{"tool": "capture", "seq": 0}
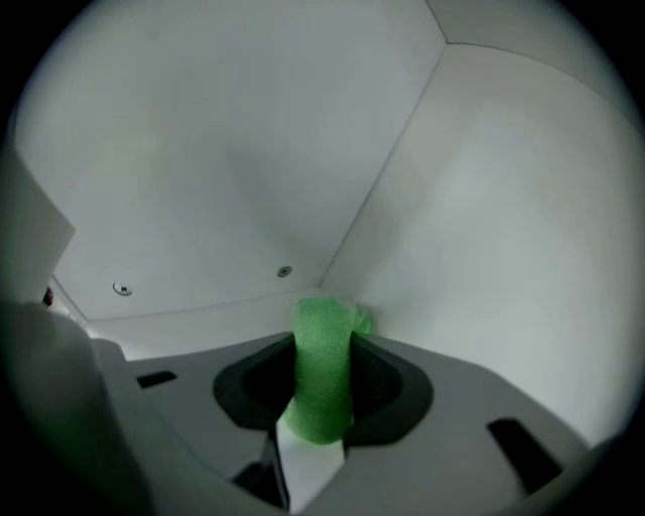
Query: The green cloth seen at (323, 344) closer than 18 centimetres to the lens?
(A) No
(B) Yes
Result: B
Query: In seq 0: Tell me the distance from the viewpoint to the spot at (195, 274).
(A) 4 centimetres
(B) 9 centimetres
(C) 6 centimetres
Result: B
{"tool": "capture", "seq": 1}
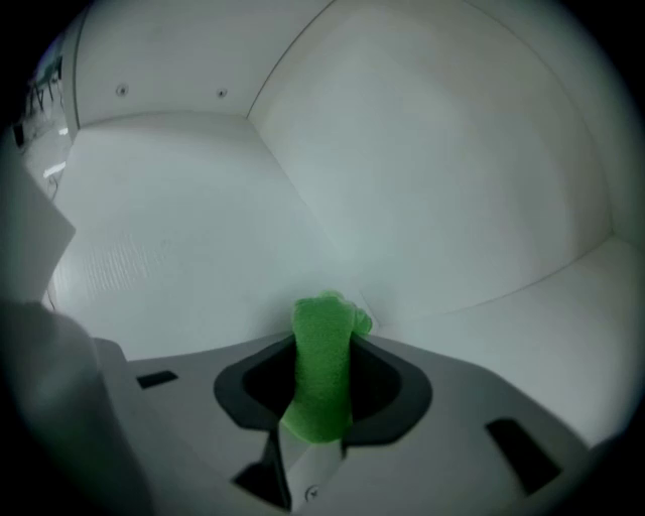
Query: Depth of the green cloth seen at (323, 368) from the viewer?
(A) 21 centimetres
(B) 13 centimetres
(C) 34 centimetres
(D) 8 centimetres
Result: D
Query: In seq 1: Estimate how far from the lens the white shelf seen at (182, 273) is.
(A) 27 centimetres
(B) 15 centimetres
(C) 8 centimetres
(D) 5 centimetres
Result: C
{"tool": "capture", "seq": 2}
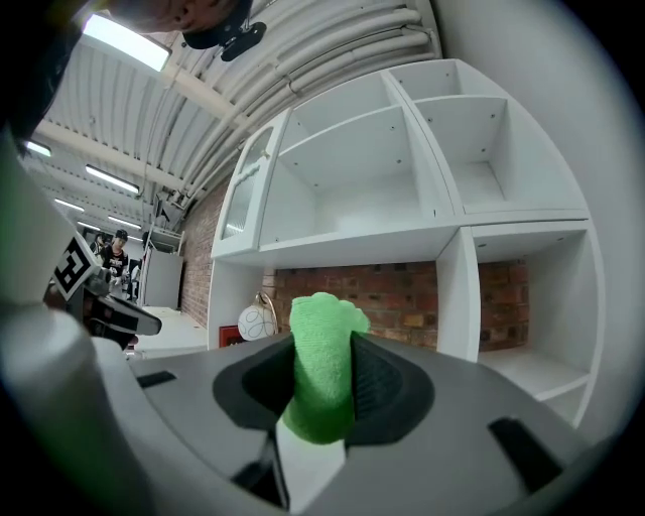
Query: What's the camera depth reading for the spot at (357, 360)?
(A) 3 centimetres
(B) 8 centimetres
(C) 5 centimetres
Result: B
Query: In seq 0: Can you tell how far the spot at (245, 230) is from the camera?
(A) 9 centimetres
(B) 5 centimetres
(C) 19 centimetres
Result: A
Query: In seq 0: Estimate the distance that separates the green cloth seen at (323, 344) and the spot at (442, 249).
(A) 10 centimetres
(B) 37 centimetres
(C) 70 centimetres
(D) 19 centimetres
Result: A
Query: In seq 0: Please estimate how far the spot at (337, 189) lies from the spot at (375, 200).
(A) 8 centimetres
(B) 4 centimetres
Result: B
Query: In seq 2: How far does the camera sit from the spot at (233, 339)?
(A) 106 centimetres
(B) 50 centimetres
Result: B
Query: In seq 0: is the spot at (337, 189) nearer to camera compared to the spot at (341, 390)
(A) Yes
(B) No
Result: B
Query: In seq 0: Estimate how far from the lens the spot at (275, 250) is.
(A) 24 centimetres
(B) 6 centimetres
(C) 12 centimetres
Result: C
